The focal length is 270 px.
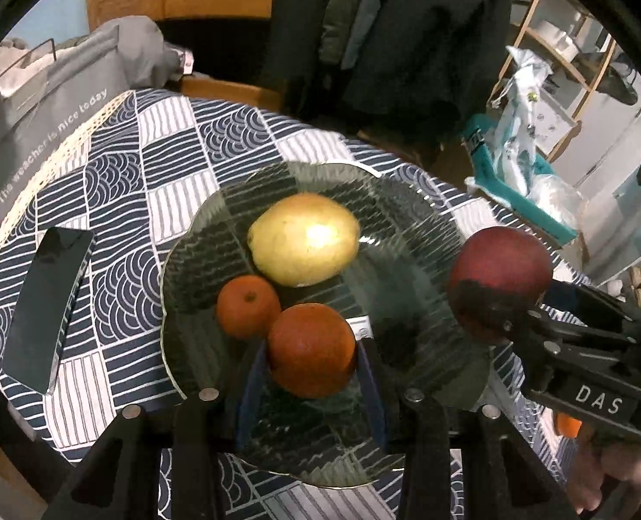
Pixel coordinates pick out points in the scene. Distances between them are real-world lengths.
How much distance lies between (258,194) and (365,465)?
0.789 feet

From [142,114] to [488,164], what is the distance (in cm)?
58.0

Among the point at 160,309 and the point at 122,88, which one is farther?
the point at 122,88

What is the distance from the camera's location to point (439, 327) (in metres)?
0.22

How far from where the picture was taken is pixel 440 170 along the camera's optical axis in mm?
583

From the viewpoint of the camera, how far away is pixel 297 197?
18.6 cm

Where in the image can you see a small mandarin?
[248,306]

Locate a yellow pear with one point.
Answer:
(305, 238)

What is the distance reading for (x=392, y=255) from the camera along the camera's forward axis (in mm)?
248

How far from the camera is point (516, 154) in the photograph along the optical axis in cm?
43.3

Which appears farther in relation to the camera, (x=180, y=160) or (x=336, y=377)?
(x=180, y=160)

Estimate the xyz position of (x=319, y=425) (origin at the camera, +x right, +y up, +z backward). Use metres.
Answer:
(0.000, -0.119, -0.166)

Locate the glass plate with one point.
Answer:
(189, 260)

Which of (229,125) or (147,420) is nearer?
(147,420)

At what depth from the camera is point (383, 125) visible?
0.68 meters

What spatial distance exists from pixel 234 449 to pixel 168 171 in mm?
271

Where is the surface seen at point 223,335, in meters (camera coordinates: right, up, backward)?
(-0.071, -0.055, -0.183)

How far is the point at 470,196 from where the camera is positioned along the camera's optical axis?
11.04 inches

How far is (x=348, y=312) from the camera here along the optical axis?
0.703ft

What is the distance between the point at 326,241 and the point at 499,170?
0.53 m

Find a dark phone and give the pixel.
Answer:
[45, 311]
